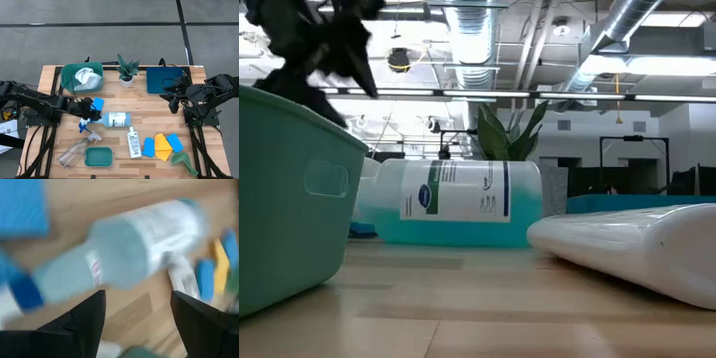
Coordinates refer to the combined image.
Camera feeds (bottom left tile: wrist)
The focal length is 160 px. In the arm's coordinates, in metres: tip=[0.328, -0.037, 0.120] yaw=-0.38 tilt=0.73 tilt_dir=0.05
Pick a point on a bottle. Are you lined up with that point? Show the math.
Bottle: pixel (130, 248)
Going straight down, the gripper lands at: (71, 279)
Gap right in the picture ≈ 0.030 m
Gap up in the picture ≈ 0.037 m
Picture right, in the arm's axes = (cos(yaw), sin(yaw)) = (cos(-0.38), sin(-0.38)) = (0.929, -0.371)
Picture up, in the arm's axes = (-sin(yaw), cos(yaw)) = (0.371, 0.929)
Move = gap right × picture right + gap up × picture up = 0.030 × (0.929, -0.371) + 0.037 × (0.371, 0.929) = (0.042, 0.023) m
New position = tip + move = (0.328, -0.037) + (0.042, 0.023) = (0.370, -0.014) m
Distance to move = √(0.042² + 0.023²) = 0.048 m
Lined up (within 0.02 m)? 0.048 ≥ 0.02, so no
